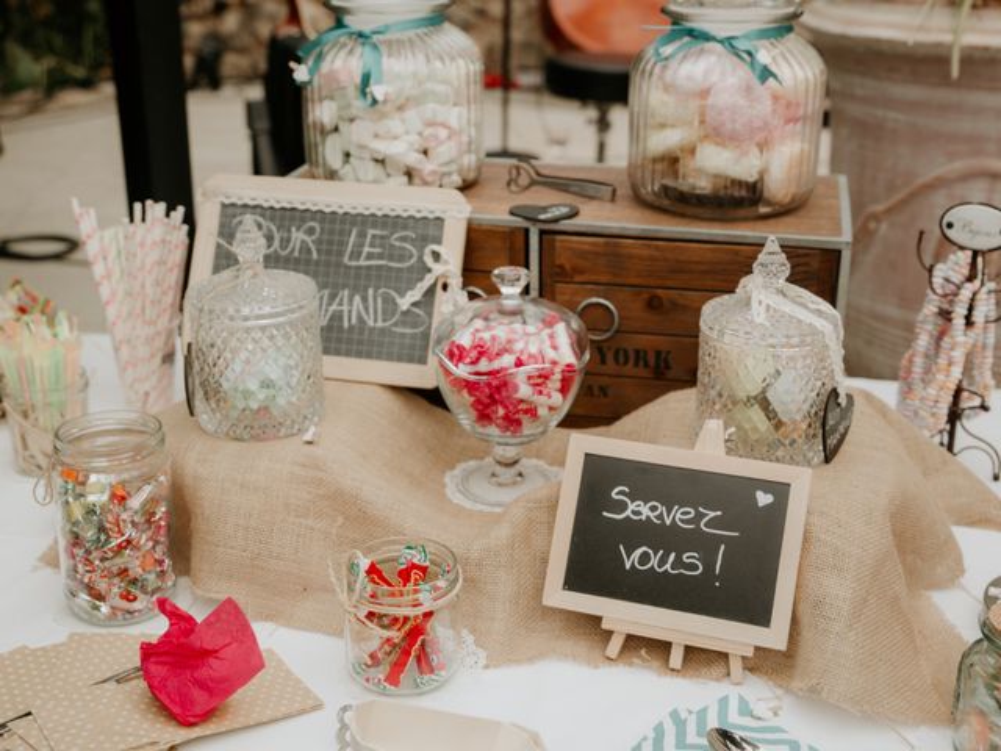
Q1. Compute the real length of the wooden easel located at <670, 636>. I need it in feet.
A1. Approx. 0.6 ft.

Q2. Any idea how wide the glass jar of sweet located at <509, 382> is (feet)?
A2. Approx. 0.4 ft.

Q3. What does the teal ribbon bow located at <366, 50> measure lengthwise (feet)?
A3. Approx. 0.5 ft.

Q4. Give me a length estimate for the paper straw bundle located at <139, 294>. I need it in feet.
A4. Approx. 0.6 ft.

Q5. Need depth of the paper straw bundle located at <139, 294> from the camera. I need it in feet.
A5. Approx. 5.3 ft.

